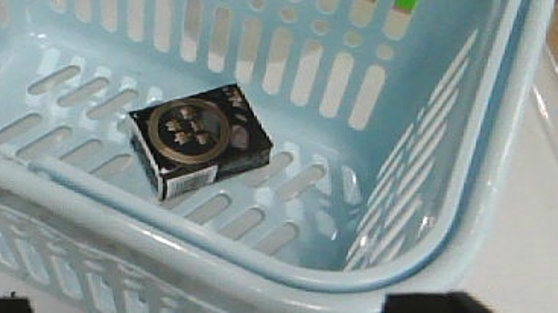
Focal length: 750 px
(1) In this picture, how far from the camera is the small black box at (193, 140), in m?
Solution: 0.437 meters.
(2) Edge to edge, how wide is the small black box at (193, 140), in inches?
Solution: 2.9 inches.
